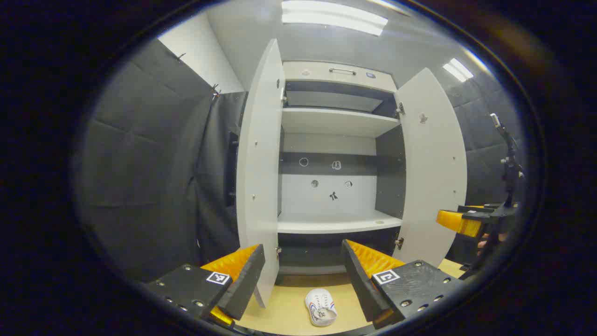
how much further is point (206, 206) than the white shoe cabinet at pixel (336, 122) from the cam
Give it in inches. Return JSON. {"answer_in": 7.7}
how much further is point (308, 59) than point (222, 267) from the cam
Give it in inches. Return JSON. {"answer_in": 15.8}
how much further is point (351, 103) than point (385, 248) from the cam
Give it in inches. Return JSON. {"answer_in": 5.8}
So is point (282, 134) further from the camera than 10 in, would you say? Return JSON. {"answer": true}
how far away is point (382, 129) from the camera in this shot
Give it in inches. Return JSON. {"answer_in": 21.5}
